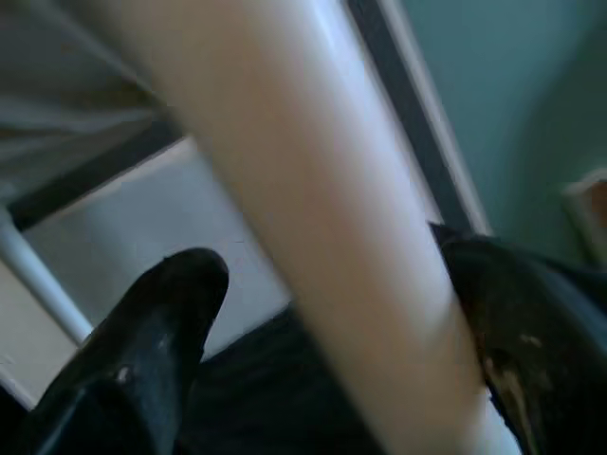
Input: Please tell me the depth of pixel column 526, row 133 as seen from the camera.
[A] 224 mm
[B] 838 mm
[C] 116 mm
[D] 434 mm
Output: B
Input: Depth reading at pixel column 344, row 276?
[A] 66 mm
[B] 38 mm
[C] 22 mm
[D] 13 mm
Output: A
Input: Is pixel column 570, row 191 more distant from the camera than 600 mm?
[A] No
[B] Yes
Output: B
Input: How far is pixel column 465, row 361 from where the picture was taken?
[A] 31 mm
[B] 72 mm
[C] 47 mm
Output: B
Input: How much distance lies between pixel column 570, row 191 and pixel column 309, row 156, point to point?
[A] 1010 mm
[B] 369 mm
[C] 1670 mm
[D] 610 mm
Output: A
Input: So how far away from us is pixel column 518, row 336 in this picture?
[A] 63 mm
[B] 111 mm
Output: A
